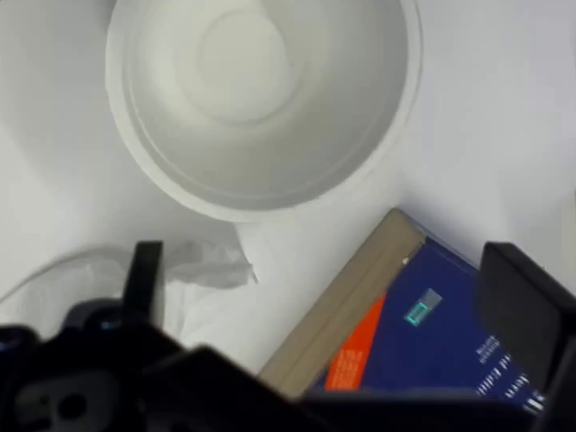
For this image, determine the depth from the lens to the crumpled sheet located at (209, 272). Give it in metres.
0.385
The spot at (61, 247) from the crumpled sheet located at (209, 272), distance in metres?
0.097
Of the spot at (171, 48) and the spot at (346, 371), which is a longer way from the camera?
spot at (346, 371)
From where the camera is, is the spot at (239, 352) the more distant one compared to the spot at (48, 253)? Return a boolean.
true
